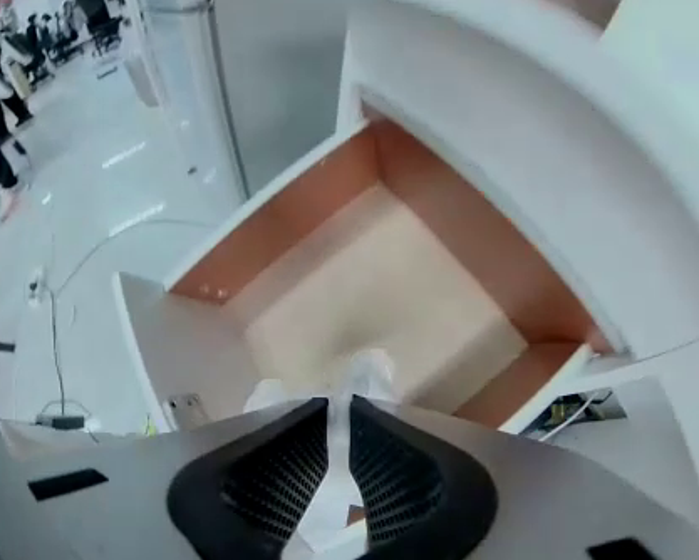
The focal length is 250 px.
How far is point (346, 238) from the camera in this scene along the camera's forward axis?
0.302 m

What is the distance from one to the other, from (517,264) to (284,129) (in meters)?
0.601

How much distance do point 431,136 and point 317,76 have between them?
52.0 cm

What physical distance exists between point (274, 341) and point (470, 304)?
231mm

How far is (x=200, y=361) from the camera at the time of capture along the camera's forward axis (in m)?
0.221

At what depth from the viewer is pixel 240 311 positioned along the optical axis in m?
0.310

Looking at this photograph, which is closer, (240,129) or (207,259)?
(207,259)

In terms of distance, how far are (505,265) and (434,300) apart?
3.49 inches

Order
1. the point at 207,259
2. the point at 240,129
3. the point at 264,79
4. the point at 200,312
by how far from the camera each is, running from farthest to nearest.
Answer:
the point at 240,129
the point at 264,79
the point at 200,312
the point at 207,259

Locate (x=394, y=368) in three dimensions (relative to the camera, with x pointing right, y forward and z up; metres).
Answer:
(0.049, 0.267, -0.096)

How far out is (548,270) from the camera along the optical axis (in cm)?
15.8

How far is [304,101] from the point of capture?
538mm

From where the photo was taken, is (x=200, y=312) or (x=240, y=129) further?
(x=240, y=129)

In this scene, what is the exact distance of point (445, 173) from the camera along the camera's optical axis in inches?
7.70

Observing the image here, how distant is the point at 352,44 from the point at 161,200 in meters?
0.897

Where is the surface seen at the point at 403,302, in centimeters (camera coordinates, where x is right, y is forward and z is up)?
(6.0, 27.8, -2.5)

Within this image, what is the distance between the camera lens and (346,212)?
30.8 cm

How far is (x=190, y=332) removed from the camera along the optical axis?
0.232 m

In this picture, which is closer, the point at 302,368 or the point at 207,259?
the point at 207,259

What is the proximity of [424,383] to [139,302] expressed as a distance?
11.53 inches

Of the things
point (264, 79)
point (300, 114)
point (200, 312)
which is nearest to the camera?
point (200, 312)

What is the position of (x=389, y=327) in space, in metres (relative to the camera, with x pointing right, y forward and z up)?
(0.044, 0.276, -0.053)

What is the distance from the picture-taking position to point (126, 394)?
48.3 centimetres
